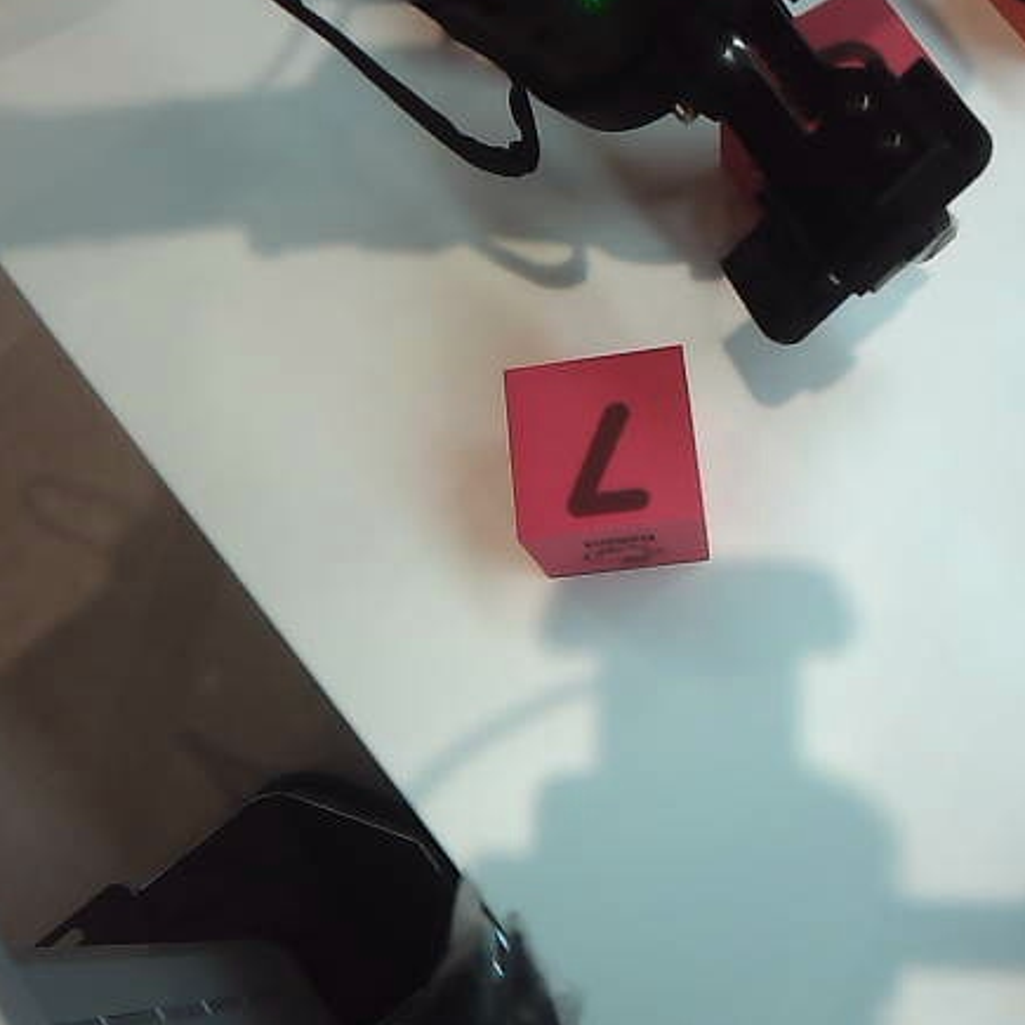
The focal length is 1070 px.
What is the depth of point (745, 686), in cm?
32.0
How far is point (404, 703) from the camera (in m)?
0.332
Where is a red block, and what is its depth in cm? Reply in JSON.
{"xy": [599, 427], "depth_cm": 29.1}
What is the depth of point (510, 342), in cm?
35.7
